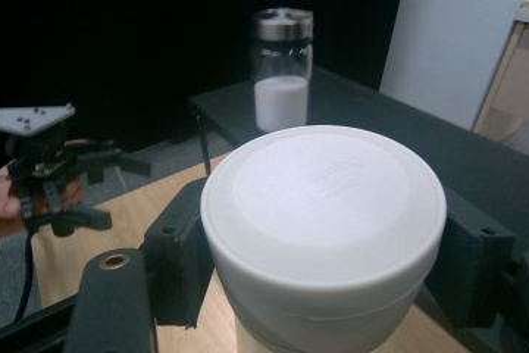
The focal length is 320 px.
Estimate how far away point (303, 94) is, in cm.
25.9
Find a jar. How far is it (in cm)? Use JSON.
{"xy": [281, 71], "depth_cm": 23.9}
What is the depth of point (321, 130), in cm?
10.6
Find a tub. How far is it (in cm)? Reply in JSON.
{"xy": [324, 228], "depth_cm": 7.2}
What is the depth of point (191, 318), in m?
0.082
